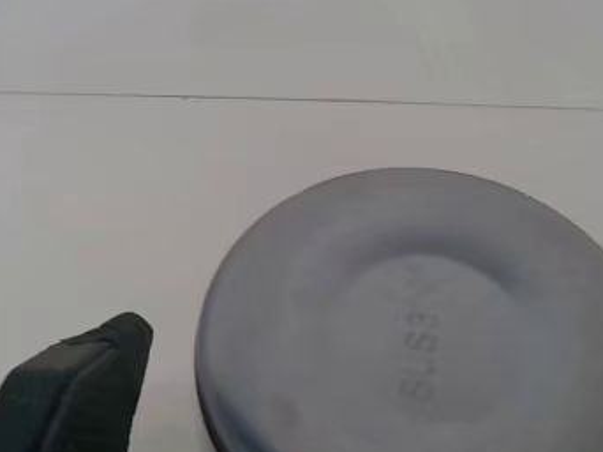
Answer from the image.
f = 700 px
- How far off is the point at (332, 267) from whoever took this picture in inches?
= 2.9
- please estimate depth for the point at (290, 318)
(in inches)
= 2.8
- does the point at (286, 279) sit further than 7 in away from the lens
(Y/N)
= N
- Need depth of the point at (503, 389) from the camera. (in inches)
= 2.6
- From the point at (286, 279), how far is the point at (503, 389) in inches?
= 1.0
